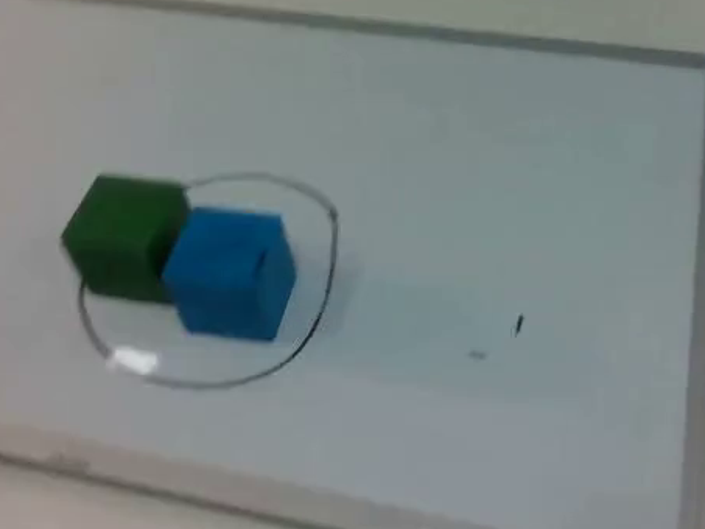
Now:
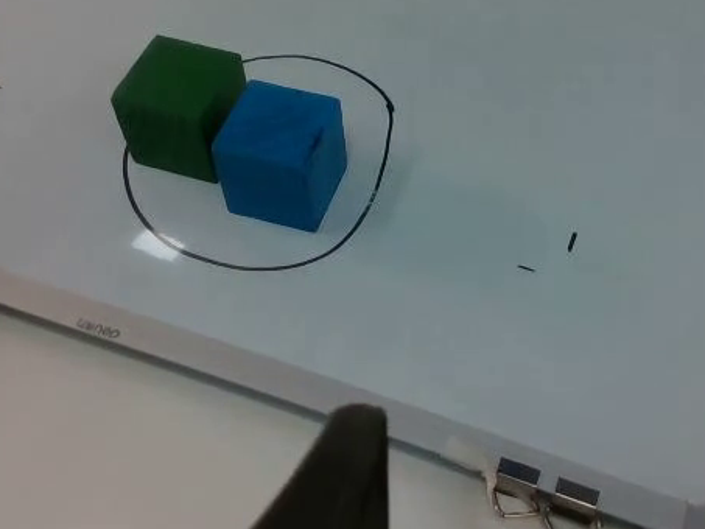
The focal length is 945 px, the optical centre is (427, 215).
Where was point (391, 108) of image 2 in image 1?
[334, 214]
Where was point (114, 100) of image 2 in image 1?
[64, 239]
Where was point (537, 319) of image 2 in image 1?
[494, 402]
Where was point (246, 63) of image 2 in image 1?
[190, 189]
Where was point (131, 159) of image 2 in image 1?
[87, 291]
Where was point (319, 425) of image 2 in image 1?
out of view
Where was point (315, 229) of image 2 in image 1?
[272, 338]
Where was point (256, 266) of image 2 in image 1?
[217, 384]
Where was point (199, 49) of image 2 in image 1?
[144, 180]
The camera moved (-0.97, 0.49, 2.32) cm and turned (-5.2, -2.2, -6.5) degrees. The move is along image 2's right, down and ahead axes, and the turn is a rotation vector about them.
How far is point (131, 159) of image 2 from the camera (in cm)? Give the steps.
Match in image 1: (87, 291)
Lens distortion: small
With the camera's turn undone = (87, 291) rotated by (5.2, 2.2, 6.5) degrees = (126, 168)
Parallax in y = 168 - 159 = 9 px, too small to triangulate
Depth ≈ 51.4 cm
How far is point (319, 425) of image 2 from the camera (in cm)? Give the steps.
Match in image 1: out of view, so can't triangulate
Depth ≈ 41.7 cm
